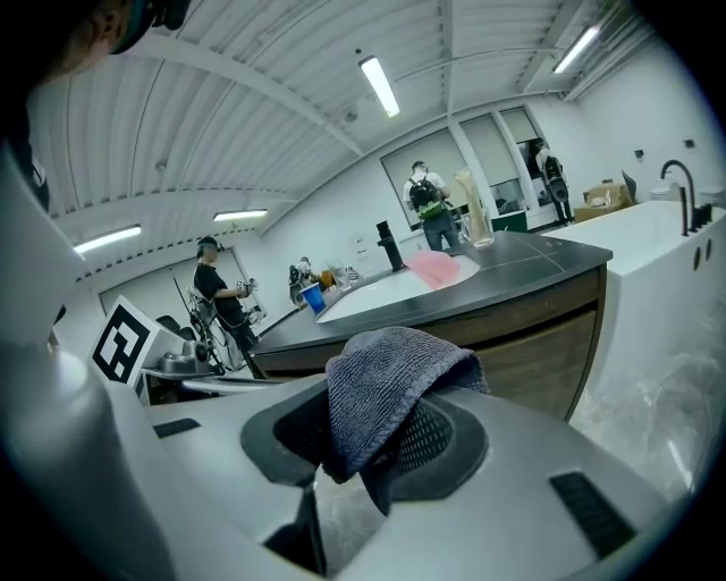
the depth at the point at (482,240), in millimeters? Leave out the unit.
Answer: 416
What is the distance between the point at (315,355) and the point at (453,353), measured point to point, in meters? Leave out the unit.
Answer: 0.302
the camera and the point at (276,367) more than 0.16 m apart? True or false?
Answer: true
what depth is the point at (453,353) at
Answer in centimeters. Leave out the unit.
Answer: 7.6
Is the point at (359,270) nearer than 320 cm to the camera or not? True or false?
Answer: false
